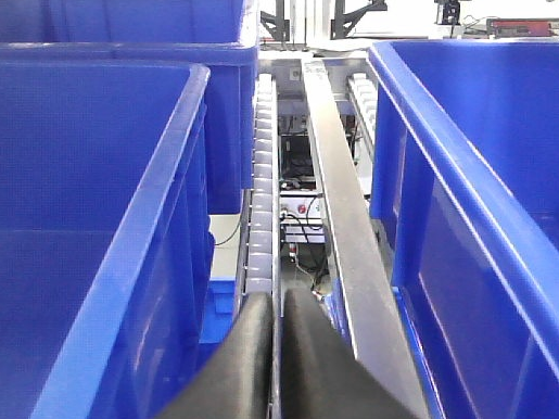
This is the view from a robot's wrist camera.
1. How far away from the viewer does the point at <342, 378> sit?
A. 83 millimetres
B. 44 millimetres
A
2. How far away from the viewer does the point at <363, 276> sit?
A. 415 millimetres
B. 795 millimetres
A
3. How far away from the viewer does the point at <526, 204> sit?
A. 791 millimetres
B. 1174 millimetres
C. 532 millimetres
C
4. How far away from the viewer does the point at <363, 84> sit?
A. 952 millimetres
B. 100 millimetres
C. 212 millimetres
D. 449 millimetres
A
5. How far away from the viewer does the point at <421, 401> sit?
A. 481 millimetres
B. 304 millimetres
B
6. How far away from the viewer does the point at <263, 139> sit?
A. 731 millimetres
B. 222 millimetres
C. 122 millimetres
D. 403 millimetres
A
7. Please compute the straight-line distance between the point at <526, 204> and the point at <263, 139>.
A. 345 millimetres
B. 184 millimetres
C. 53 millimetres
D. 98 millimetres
A
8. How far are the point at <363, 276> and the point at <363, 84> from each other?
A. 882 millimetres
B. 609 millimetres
B
